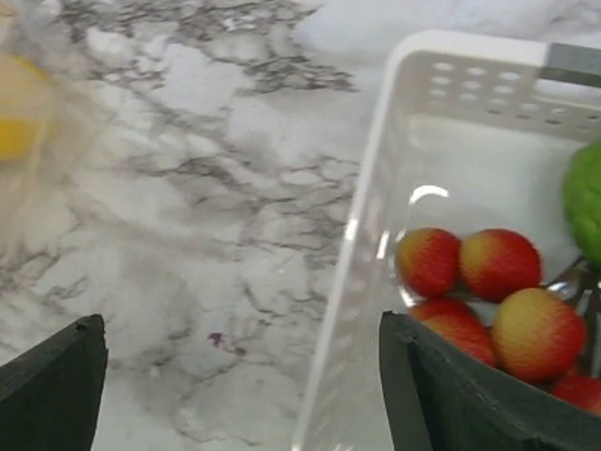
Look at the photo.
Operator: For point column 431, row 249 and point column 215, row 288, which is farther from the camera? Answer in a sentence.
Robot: It's point column 215, row 288.
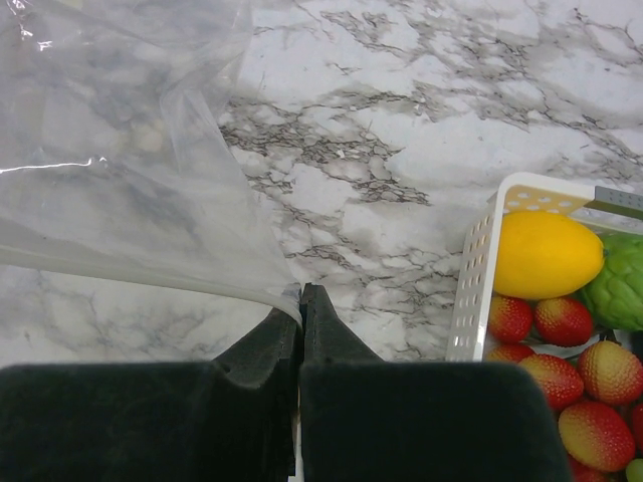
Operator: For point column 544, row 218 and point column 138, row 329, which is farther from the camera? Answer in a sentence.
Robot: It's point column 138, row 329.
